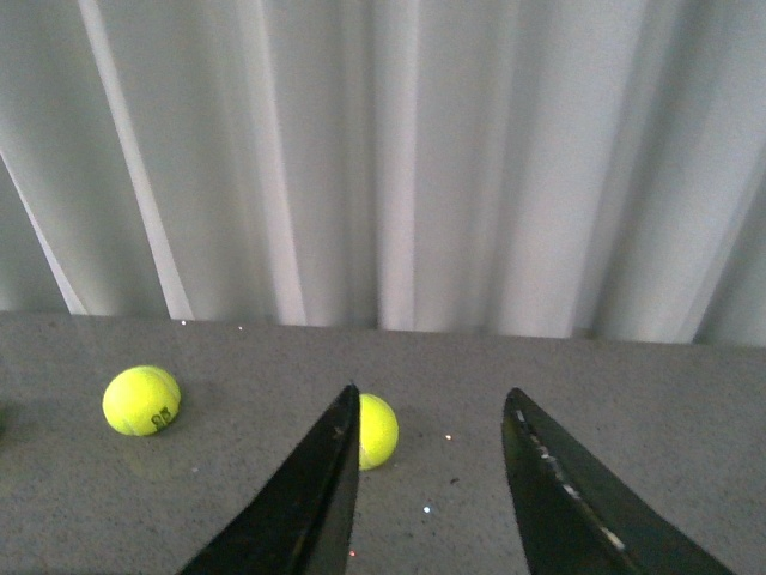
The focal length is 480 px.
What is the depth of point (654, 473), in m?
0.446
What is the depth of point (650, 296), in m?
0.600
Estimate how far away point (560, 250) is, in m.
0.559
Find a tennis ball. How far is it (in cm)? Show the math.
Pixel: (141, 398)
Endpoints: (141, 365), (141, 435)
Apparent size = 435 - 365 = 70 px
Actual size ≈ 6.7 cm
Depth = focal length × actual size / apparent size = 480 × 6.7 / 70 = 45.9 cm
